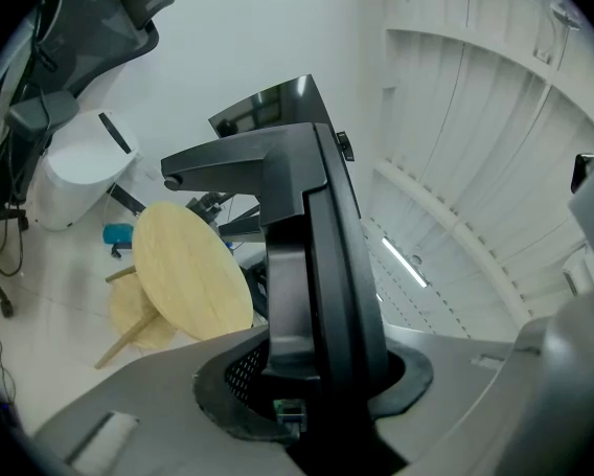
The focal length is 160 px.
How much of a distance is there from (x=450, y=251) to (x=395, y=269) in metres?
1.795

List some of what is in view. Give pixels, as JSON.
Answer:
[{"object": "telephone", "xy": [306, 268]}]

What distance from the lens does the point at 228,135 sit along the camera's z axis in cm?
75.2

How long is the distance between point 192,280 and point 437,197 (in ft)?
7.736

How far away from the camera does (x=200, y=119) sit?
79.0cm

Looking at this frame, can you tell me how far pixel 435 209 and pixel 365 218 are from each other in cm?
171.4

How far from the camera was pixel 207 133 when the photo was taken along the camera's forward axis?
0.880m

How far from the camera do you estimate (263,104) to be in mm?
715

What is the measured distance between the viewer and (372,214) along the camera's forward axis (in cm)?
300.0

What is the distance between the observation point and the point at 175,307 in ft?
0.983

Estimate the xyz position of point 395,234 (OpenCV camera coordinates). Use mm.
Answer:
(1878, -54, 2689)

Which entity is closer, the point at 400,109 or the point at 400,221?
the point at 400,109

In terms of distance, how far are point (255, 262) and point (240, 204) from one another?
3.751ft

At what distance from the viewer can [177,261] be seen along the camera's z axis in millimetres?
396

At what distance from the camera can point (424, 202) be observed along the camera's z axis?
60.46 inches

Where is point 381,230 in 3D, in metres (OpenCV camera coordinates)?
(1.778, -0.151, 3.073)

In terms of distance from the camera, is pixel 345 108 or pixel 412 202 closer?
pixel 345 108
